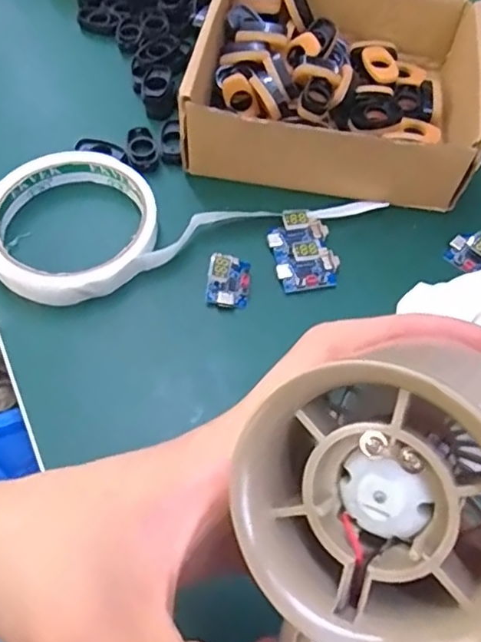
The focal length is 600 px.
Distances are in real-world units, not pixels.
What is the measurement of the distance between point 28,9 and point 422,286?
15.26 inches

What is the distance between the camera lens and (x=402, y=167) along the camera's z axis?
323 millimetres

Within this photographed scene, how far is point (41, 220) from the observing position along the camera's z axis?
0.346 metres

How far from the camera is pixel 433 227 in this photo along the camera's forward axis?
1.123 ft

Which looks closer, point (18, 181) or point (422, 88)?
point (18, 181)

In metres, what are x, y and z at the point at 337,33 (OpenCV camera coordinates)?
(0.063, -0.187, 0.380)

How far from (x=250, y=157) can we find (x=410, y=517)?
249 millimetres

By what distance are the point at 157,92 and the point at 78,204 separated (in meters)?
0.089

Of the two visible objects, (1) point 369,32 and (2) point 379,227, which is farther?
(1) point 369,32

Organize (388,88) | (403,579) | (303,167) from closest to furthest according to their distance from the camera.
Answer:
(403,579)
(303,167)
(388,88)

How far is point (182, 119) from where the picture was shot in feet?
1.069

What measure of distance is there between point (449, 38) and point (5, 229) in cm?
31.1

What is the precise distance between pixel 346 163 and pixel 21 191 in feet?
0.600

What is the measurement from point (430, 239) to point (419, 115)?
90mm

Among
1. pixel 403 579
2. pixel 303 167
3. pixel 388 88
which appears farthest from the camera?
pixel 388 88

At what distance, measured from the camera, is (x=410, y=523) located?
122 millimetres

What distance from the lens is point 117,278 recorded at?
0.312 metres

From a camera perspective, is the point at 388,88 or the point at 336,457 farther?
the point at 388,88

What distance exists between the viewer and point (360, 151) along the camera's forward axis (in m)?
0.318

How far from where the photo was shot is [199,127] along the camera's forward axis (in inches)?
12.71

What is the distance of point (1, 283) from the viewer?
315mm

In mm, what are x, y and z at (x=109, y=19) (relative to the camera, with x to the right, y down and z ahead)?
(-95, -218, 425)

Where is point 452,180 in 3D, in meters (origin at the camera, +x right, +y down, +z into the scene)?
(0.117, -0.077, 0.325)
